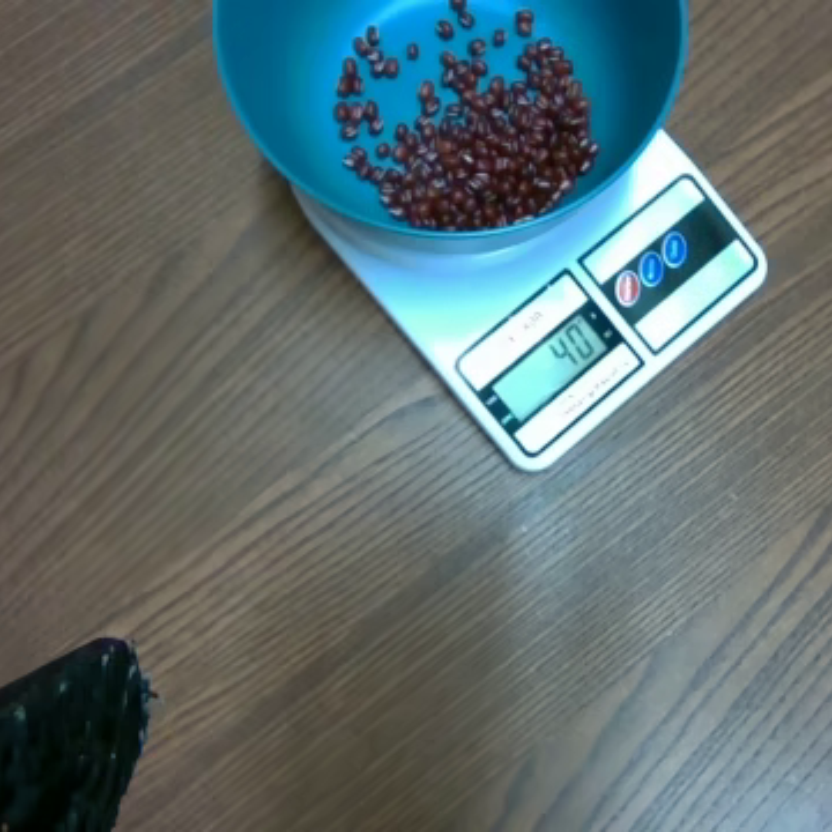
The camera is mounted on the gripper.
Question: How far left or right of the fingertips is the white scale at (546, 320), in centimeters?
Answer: 1.5 centimeters to the right

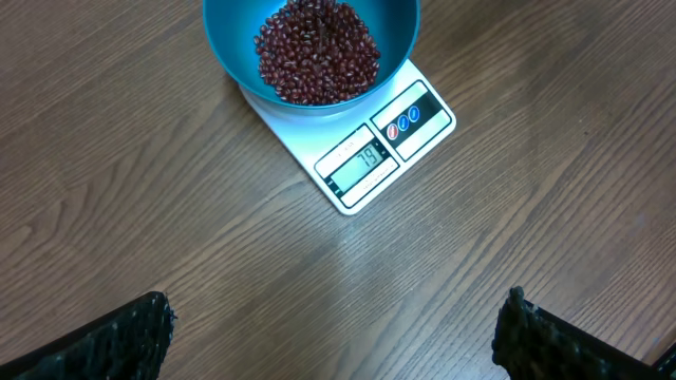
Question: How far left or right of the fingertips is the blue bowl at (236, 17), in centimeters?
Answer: 9.0 centimeters to the left

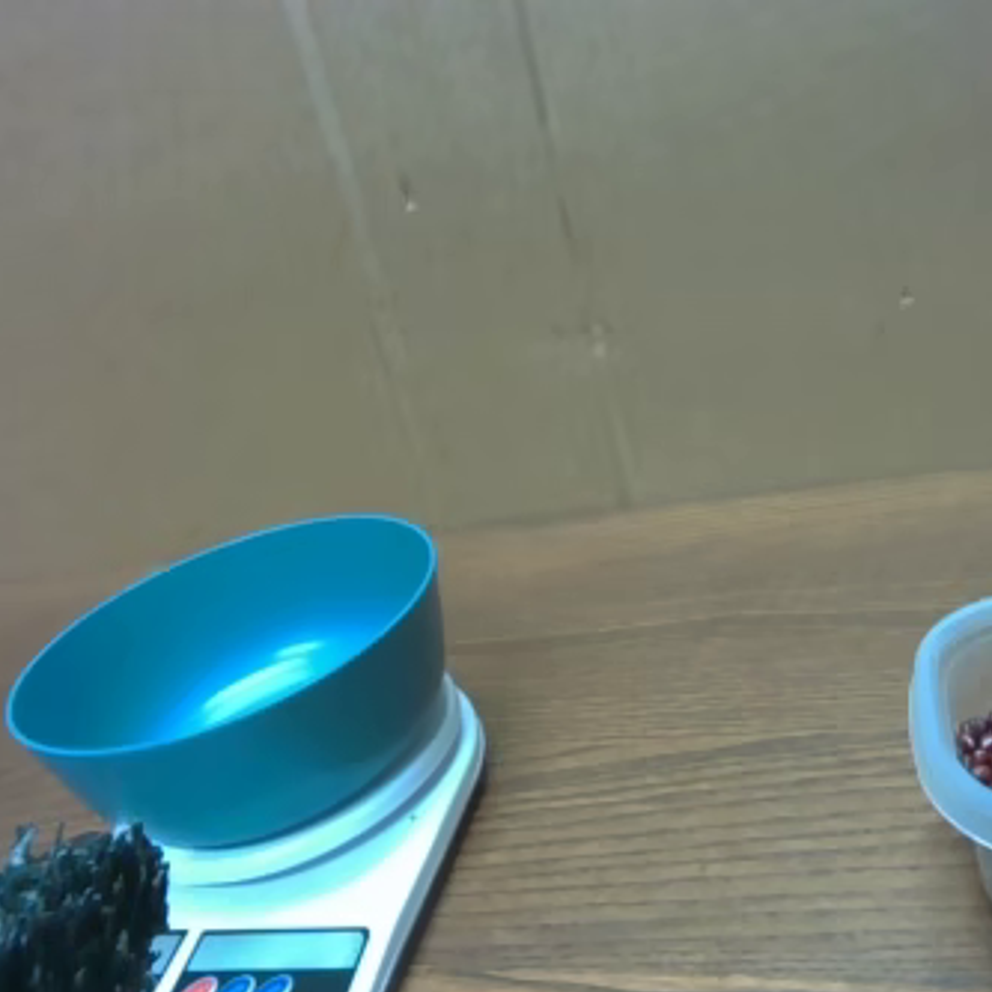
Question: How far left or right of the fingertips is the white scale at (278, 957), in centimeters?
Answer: 12.2 centimeters to the left

